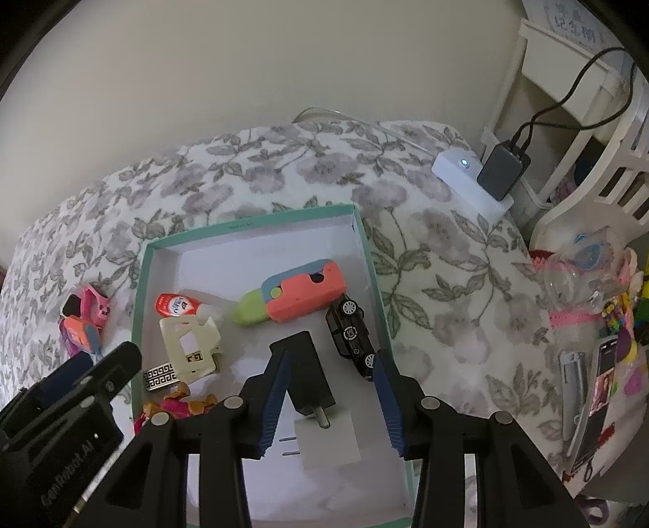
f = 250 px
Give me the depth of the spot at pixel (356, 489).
roughly 146 millimeters
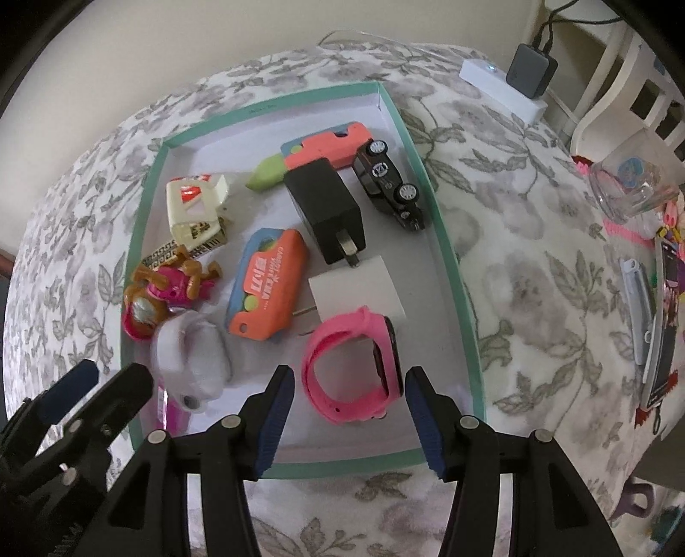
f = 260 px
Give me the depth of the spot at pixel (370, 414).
roughly 134 millimeters
